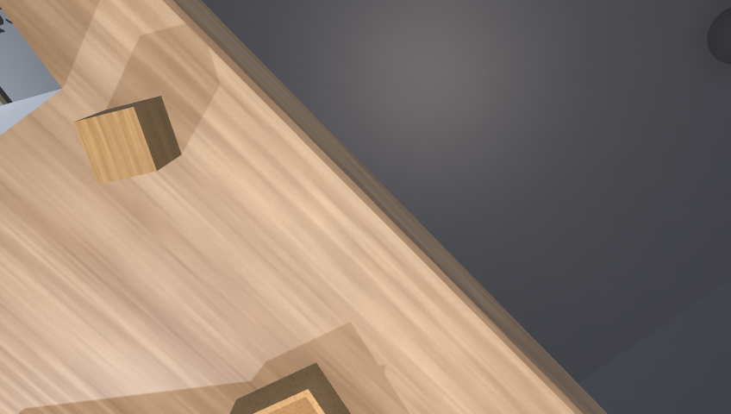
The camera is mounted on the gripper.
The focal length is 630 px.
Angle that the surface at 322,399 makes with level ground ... 90 deg
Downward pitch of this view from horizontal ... 70 deg
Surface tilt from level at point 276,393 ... 90 deg
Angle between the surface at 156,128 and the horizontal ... 90 deg
